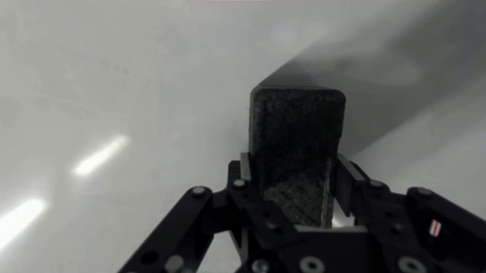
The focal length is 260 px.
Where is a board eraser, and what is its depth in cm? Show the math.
Location: (296, 113)
Edges: (249, 149), (335, 158)
Size in the image = √((335 - 249)² + (158 - 149)²) = 86 px
Physical size ≈ 4.8 cm
Distance = focal length · physical size / size in the image = 260 · 4.8 / 86 = 14.5 cm
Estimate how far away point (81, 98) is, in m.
0.152
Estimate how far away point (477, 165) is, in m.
0.202
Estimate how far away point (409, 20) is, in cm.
17.0
